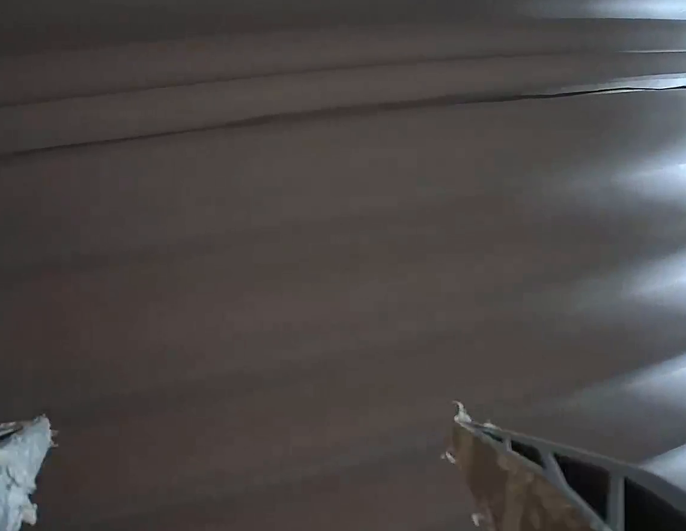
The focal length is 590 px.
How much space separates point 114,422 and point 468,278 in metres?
0.70

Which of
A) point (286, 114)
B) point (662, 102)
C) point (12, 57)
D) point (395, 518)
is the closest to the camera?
point (12, 57)

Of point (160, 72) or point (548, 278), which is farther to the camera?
point (548, 278)

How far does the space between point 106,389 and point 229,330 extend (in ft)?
0.75

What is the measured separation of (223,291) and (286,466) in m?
0.34

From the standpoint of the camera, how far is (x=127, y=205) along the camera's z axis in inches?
35.88

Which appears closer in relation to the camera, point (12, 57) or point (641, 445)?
point (12, 57)

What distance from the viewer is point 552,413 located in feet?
4.05

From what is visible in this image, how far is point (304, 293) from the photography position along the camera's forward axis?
1.03 m

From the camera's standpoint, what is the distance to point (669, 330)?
1.33 metres

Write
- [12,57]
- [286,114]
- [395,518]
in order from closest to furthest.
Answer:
[12,57] < [286,114] < [395,518]

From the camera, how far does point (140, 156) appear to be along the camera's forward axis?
2.988ft

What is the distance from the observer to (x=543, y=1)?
1.12 metres

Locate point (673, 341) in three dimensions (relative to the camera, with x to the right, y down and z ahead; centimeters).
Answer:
(75.4, 16.9, 133.9)

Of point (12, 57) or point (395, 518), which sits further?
point (395, 518)

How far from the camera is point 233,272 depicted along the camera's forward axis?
98.1 cm

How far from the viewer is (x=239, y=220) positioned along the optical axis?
977 mm

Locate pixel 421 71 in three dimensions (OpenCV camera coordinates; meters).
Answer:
(0.145, -0.346, 1.049)

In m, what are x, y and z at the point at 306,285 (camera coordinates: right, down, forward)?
(-0.058, 0.035, 1.027)

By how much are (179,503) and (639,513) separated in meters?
1.02

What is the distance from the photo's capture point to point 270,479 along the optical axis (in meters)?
1.03

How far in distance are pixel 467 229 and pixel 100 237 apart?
0.66m

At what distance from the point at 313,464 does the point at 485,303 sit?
446 millimetres
